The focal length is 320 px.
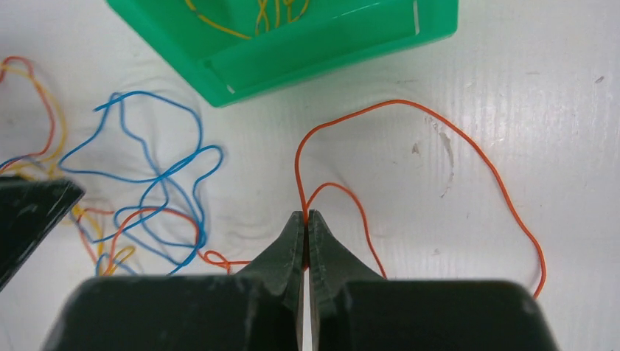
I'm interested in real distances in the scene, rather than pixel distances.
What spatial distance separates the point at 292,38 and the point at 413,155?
3.51 inches

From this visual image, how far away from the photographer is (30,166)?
246 mm

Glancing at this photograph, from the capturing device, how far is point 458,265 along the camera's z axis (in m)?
0.180

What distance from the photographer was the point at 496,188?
166 millimetres

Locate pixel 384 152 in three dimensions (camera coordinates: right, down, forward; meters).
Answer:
(0.041, -0.013, 0.178)

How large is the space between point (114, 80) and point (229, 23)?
9.8 centimetres

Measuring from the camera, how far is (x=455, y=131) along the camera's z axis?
16.6 centimetres

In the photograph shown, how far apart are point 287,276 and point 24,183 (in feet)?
0.529

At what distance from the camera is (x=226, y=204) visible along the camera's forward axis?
0.690 feet

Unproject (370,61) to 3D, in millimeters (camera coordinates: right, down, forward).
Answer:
(32, -61, 169)

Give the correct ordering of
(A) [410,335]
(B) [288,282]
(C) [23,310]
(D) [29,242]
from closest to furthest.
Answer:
(A) [410,335], (B) [288,282], (D) [29,242], (C) [23,310]

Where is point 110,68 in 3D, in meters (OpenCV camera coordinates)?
(-0.135, -0.072, 0.210)

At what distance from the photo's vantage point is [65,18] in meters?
0.210

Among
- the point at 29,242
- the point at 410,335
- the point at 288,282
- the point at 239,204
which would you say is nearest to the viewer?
the point at 410,335

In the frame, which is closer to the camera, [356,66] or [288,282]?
[288,282]

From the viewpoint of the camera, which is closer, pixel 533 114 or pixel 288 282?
pixel 288 282

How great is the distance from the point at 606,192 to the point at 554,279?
52 millimetres

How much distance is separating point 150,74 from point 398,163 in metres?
0.167

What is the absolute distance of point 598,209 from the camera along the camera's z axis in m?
0.156

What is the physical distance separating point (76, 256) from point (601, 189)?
0.355 metres

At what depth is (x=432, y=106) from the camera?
166 mm

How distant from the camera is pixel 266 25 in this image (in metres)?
0.174

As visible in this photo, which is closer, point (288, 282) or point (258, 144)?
point (288, 282)
